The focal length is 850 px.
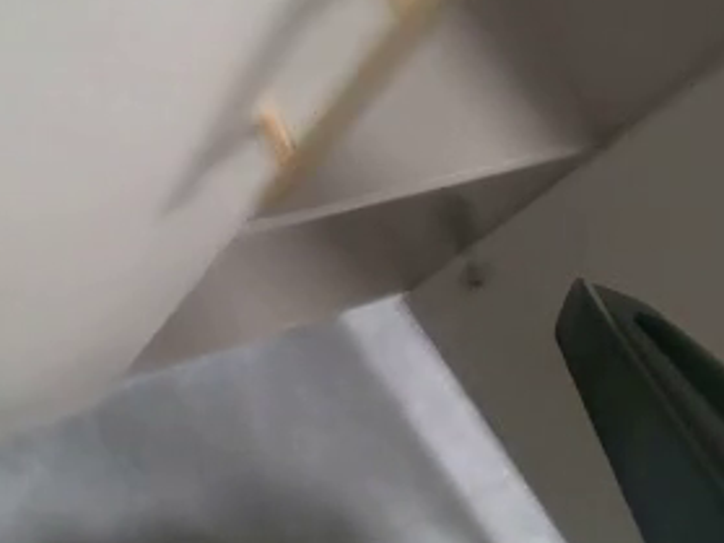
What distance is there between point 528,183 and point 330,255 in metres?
0.194

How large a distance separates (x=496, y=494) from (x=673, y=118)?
1.758 ft

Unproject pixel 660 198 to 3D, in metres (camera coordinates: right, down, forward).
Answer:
(0.228, -0.055, 0.728)

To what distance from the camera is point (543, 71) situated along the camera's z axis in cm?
71.7

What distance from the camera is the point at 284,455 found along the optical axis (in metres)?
0.946

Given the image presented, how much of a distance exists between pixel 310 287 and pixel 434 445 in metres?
0.322

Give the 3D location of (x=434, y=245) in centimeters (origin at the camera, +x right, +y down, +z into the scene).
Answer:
(7.0, -2.5, 91.0)

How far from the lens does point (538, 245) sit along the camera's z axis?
82.8 cm

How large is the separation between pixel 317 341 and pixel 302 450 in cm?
13.6

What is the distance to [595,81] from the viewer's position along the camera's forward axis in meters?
0.738

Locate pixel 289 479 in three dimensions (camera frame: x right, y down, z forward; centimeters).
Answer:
(-8.2, 23.3, 93.6)

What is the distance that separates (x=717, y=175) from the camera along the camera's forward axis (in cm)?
69.1

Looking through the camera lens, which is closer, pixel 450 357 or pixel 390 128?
pixel 390 128

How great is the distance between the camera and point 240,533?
0.880m

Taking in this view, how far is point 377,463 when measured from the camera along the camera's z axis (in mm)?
1001

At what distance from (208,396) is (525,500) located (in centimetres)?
42.7

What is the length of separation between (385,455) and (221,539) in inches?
9.25

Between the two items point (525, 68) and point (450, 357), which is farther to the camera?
point (450, 357)

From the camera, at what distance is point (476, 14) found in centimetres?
70.5

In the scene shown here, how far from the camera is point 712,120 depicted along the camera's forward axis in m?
0.682
